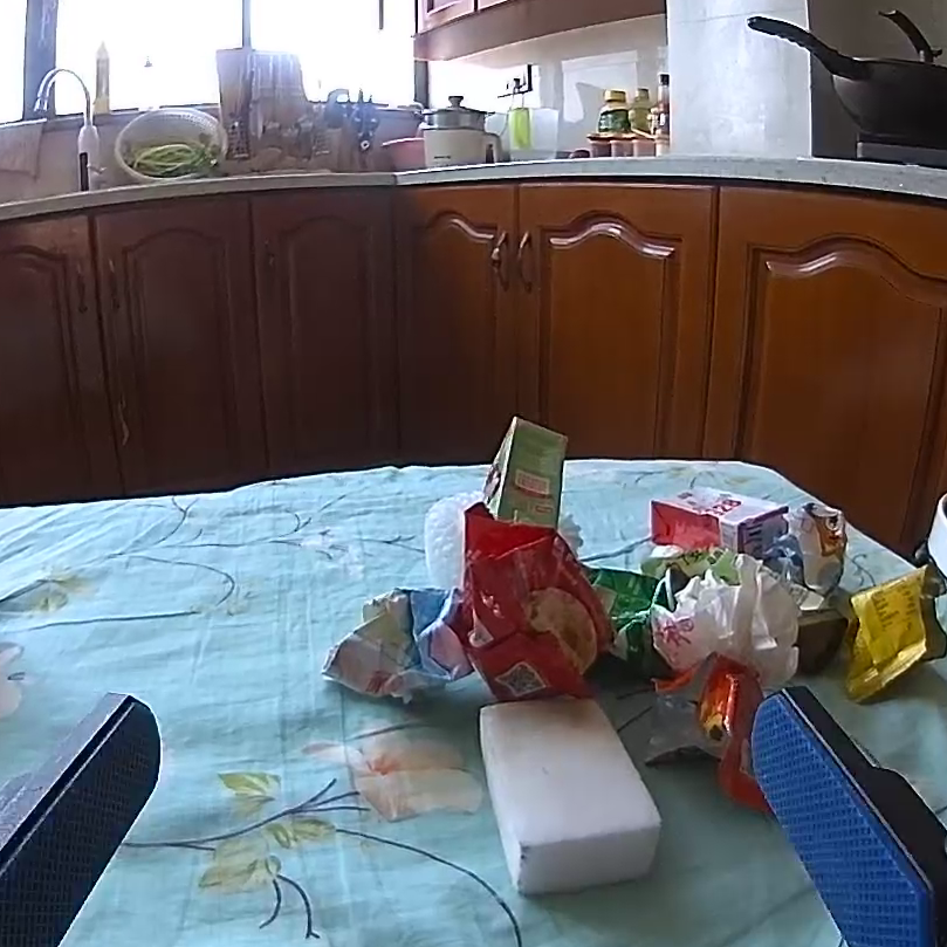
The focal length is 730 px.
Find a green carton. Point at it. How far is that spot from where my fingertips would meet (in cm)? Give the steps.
Where the fingertips would meet: at (449, 676), depth ≈ 13.1 cm
Green carton: at (528, 472), depth ≈ 37.2 cm
Ahead = object depth - fingertip depth = 37.2 - 13.1 = 24.1 cm
Right of the fingertips ≈ 4.0 cm
Down from the fingertips ≈ -4.3 cm
Straight-line distance = √(ahead² + right² + down²) = √(24.1² + 4.0² + (-4.3)²) = 24.8 cm
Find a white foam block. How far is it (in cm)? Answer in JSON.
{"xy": [580, 821], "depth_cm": 21.4}
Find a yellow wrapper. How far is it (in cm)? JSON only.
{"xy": [898, 630], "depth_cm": 29.3}
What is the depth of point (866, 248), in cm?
76.1
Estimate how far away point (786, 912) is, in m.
0.197
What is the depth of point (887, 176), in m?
0.690
